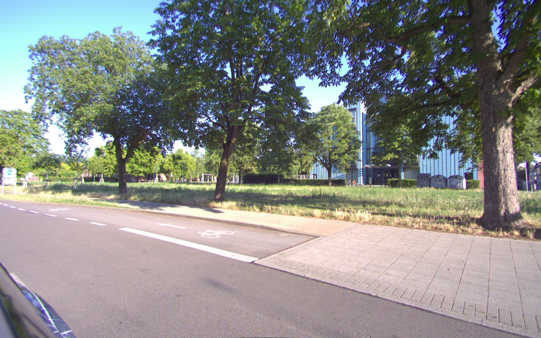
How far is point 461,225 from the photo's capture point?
264 inches

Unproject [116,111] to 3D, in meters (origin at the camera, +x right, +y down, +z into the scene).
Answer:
(-9.06, -3.34, 16.99)

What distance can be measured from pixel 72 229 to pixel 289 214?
638 centimetres

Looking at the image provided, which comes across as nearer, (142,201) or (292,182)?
(142,201)

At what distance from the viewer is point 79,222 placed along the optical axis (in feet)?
30.0

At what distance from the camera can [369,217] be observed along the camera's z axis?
26.6ft

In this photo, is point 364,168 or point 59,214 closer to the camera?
point 59,214

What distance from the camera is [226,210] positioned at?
36.6 ft

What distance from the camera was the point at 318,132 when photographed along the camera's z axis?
41.0ft

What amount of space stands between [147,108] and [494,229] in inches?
712

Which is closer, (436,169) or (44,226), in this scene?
(44,226)

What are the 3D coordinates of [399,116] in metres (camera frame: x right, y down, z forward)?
(5.32, -2.01, 11.20)

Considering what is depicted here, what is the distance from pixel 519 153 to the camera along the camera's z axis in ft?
21.6

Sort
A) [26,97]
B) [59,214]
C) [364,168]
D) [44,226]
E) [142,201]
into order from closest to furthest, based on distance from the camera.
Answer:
[44,226]
[59,214]
[142,201]
[26,97]
[364,168]

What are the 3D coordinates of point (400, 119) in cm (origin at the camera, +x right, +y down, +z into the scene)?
(555, -196, 1164)

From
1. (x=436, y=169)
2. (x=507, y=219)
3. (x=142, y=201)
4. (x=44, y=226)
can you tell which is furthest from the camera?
(x=436, y=169)

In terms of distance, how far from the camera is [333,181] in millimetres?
42426

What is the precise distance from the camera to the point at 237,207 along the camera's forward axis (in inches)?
456

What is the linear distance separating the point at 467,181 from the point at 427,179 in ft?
19.9

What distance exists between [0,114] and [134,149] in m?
39.9

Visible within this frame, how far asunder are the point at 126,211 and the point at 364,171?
1726 inches

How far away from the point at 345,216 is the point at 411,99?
663 centimetres

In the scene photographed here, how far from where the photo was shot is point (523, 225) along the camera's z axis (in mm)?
6157
